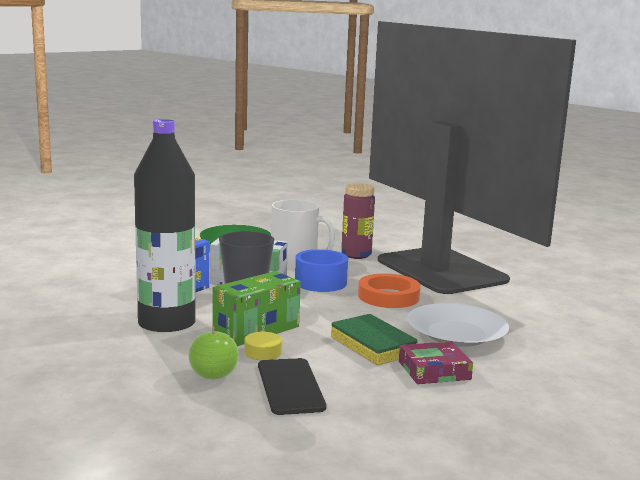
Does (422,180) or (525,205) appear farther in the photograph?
(422,180)

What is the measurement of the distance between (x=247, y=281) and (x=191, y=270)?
0.281 feet

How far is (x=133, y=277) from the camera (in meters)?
1.466

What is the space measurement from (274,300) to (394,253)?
1.490 feet

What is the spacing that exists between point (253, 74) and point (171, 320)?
381.7 cm

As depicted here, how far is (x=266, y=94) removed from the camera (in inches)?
158.00

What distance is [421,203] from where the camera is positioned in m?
2.062

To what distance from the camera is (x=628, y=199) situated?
2191mm

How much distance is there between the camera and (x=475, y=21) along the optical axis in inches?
172.96

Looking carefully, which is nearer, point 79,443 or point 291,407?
point 79,443

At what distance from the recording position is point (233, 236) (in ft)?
4.521

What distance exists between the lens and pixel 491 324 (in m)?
1.292

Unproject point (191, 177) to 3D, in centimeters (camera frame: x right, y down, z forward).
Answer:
(-18.7, -9.1, 120.4)

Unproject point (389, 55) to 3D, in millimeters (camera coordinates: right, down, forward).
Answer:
(137, -363, 1630)

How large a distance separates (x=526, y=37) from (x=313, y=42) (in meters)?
3.991

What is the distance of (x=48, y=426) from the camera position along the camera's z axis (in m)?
0.969

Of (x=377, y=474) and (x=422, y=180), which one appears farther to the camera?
(x=422, y=180)

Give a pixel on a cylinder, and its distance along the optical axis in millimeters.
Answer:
[263, 346], 1156 millimeters
